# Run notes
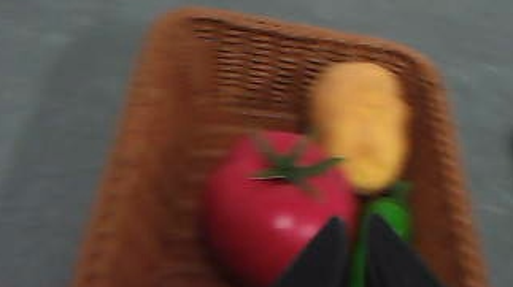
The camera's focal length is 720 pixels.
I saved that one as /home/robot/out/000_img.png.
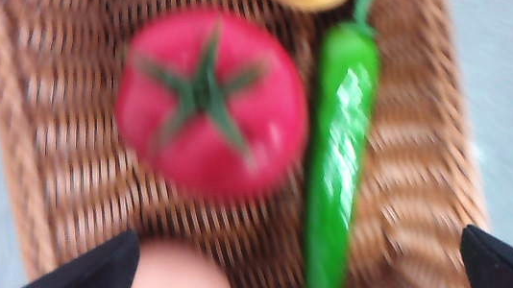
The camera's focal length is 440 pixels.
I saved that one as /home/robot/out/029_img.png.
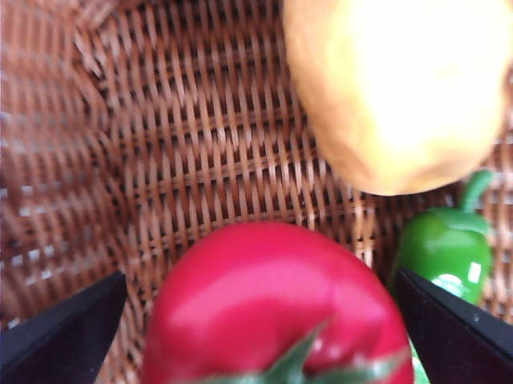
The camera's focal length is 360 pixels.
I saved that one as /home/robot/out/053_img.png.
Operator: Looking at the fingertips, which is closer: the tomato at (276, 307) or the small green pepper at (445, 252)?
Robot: the tomato
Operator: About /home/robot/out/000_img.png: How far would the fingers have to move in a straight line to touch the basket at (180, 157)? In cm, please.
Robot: 33.6cm
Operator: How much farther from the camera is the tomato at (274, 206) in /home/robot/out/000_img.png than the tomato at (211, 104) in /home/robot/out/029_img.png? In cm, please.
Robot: 18.2cm
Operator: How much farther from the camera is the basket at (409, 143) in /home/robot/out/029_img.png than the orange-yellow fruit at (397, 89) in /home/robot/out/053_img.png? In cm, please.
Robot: 11.7cm
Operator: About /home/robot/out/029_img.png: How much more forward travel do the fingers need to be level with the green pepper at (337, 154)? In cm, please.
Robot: 9.0cm
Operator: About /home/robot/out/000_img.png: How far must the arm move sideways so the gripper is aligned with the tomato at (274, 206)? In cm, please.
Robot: left: 4.1cm
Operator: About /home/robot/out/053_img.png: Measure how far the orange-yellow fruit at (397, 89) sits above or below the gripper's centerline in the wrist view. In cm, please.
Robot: up: 6.3cm
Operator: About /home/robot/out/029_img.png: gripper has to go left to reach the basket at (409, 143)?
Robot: no
